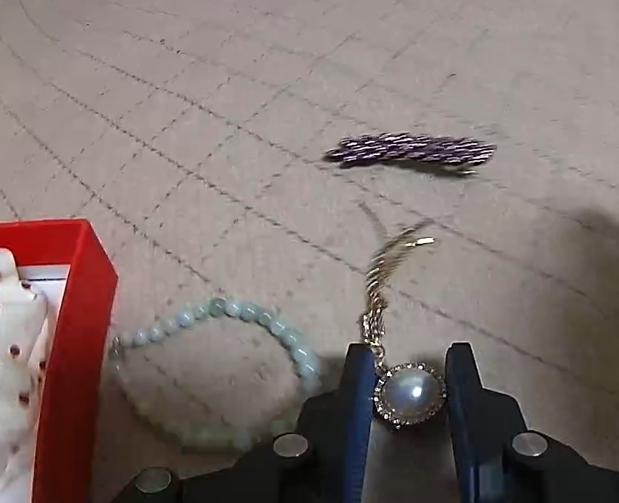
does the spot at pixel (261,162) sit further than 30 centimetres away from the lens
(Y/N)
N
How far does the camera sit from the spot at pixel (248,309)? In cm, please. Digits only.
14.6
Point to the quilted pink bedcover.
(487,57)
